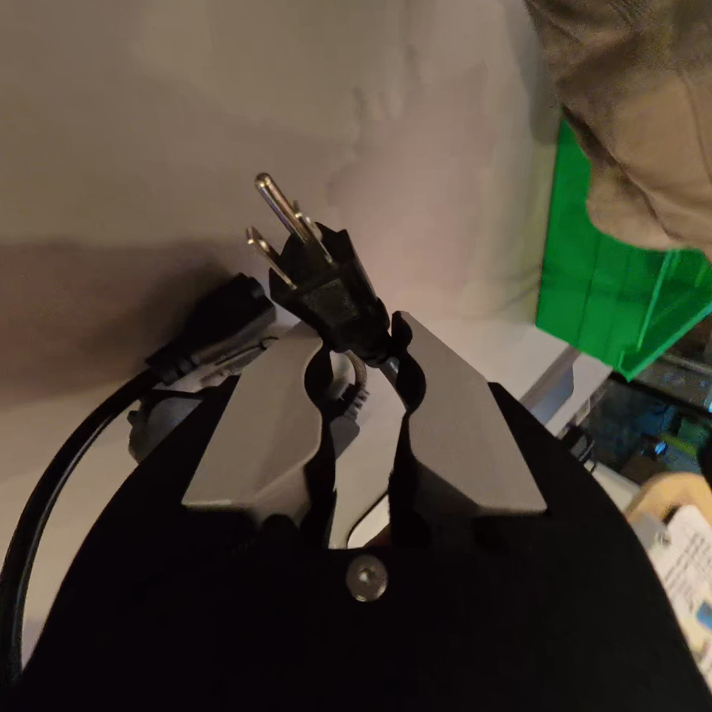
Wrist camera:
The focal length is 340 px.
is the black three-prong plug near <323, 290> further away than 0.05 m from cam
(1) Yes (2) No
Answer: (1) Yes
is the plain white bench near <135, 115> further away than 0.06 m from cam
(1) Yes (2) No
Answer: (1) Yes
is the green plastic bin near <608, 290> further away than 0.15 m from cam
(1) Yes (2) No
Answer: (1) Yes
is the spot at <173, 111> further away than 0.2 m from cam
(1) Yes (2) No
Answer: (2) No
